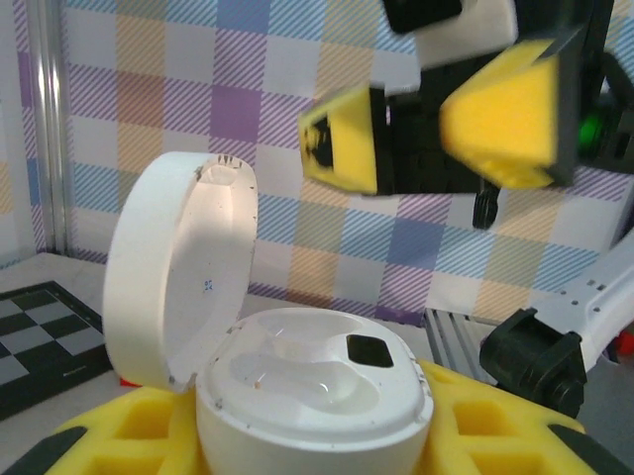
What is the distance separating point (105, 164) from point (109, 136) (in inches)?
2.20

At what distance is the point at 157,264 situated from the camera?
0.052 m

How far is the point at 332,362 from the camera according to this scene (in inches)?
2.64

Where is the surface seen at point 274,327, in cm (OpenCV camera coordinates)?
(-0.7, 1.8, 7.9)

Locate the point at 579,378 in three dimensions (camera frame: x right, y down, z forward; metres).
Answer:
(0.250, 0.131, 0.359)

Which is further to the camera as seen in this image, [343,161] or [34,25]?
[34,25]

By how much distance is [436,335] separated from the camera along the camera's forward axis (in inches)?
25.16

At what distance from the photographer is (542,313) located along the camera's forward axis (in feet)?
1.271

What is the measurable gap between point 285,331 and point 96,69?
785 millimetres

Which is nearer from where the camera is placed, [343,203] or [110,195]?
[343,203]

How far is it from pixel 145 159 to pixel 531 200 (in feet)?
2.271

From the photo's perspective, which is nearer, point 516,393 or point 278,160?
point 516,393

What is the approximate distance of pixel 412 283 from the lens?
28.48 inches

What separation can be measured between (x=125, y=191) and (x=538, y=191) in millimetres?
747

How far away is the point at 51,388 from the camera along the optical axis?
0.393 metres

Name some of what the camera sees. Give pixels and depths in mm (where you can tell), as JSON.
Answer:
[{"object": "lid", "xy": [179, 268]}, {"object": "charging case", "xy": [317, 397], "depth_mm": 59}]

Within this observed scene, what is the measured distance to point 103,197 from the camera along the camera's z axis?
0.758m

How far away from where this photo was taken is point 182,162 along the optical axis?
0.203 ft
